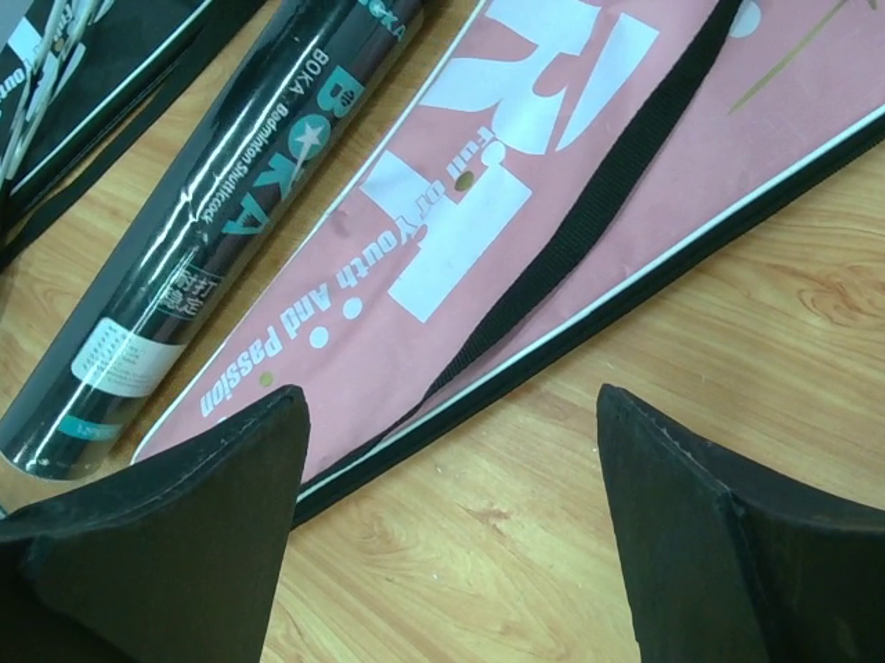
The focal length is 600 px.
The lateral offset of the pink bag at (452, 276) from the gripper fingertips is 0.005 meters to the right.
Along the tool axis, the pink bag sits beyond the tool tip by 0.124 meters.
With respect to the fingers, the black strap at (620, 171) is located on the right.
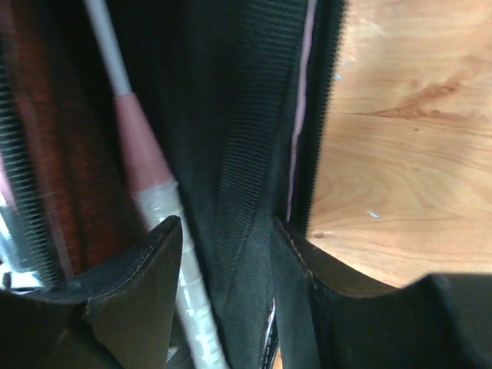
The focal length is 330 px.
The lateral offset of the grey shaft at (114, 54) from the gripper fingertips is 0.040 meters to the left.
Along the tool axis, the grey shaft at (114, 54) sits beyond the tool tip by 0.045 meters.
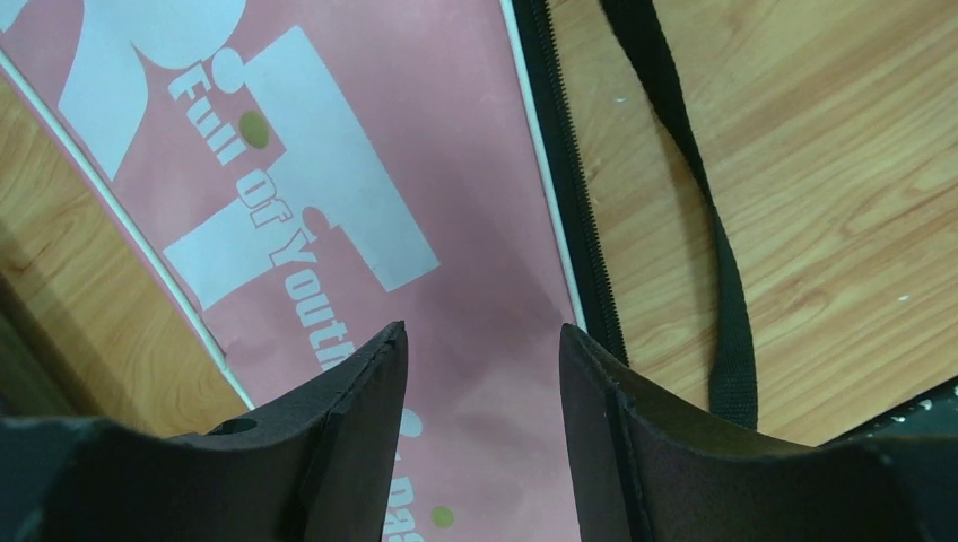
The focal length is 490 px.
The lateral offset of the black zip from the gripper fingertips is 0.029 meters to the right.
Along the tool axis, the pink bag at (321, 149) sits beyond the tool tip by 0.062 meters.
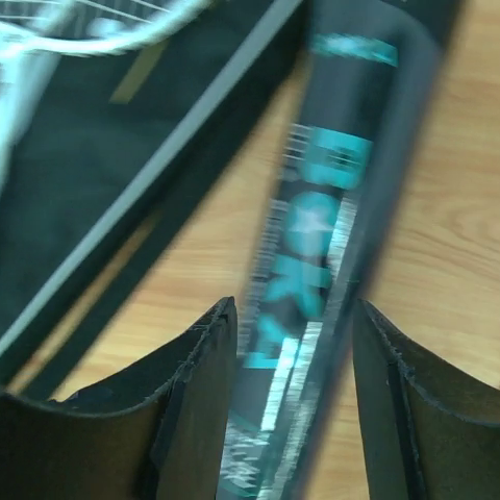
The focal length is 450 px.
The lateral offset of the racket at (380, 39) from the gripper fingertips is 0.034 meters to the right.
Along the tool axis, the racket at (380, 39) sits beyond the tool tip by 0.103 meters.
